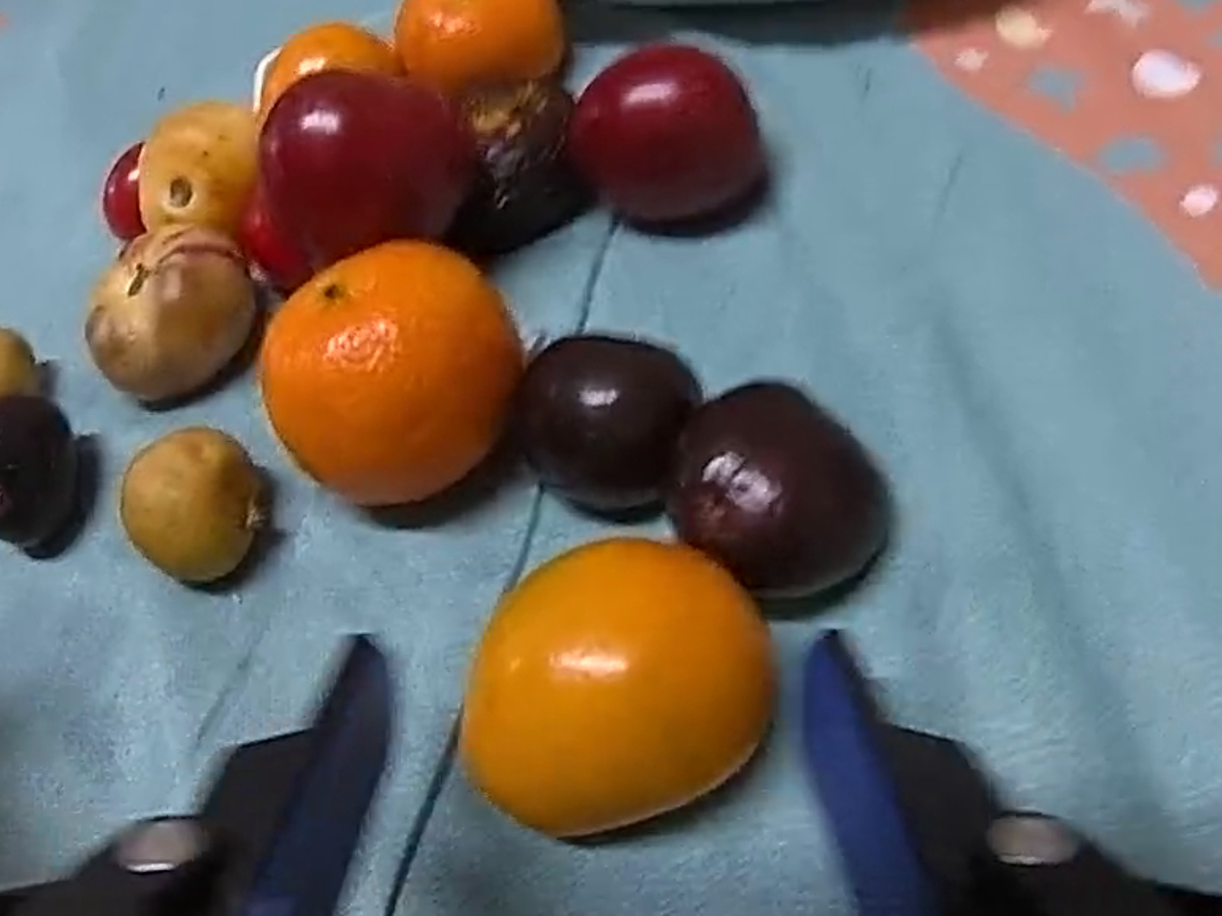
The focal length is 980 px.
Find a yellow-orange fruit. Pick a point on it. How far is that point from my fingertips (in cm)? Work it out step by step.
Where the fingertips would meet: pixel (604, 678), depth ≈ 12.9 cm
Yellow-orange fruit: pixel (620, 682), depth ≈ 11.1 cm
Forward = object depth − fingertip depth = 11.1 − 12.9 = -1.8 cm
Right of the fingertips ≈ 0.2 cm
Down from the fingertips ≈ -0.5 cm
Straight-line distance = √(forward² + right² + down²) = √((-1.8)² + 0.2² + (-0.5)²) = 1.9 cm
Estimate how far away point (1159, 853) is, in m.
0.104
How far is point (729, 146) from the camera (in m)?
0.186
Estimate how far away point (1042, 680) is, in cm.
12.5
